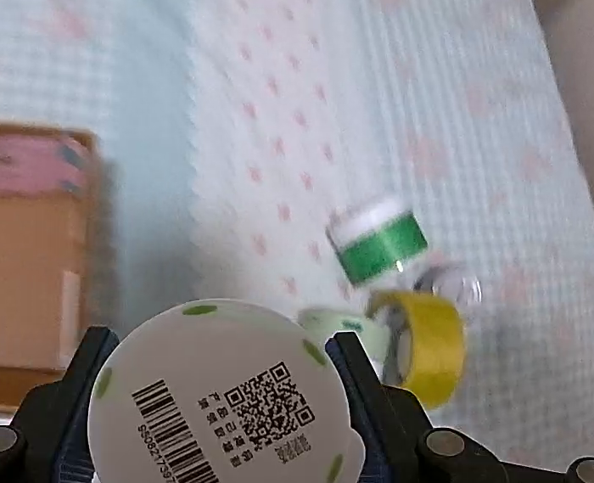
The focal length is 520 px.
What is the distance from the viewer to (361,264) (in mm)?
406

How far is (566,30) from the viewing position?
0.797m

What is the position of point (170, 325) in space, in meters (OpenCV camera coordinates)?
(-0.020, 0.014, 0.082)

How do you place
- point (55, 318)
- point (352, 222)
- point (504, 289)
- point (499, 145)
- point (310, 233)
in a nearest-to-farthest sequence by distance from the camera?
point (55, 318) < point (352, 222) < point (310, 233) < point (504, 289) < point (499, 145)

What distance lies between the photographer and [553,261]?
54.0 centimetres

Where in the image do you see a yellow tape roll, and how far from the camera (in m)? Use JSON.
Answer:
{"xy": [428, 350], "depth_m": 0.354}

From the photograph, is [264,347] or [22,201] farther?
[22,201]

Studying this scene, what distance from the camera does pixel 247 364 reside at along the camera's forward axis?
0.082 m

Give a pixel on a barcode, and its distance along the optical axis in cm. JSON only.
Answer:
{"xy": [182, 450], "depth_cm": 7.3}

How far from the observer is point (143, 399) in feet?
0.249

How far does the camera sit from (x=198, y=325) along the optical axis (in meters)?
0.083

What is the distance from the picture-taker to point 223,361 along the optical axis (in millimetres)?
81

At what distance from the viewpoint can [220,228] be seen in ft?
1.346

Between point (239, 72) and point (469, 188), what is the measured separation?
258mm

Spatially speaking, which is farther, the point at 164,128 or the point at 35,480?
the point at 164,128

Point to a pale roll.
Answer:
[373, 338]

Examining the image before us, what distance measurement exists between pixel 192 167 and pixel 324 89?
0.513 feet

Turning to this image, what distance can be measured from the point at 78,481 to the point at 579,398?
1.886 feet

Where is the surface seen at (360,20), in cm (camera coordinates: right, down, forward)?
(7.3, -23.4, 52.4)

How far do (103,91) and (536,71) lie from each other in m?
0.554
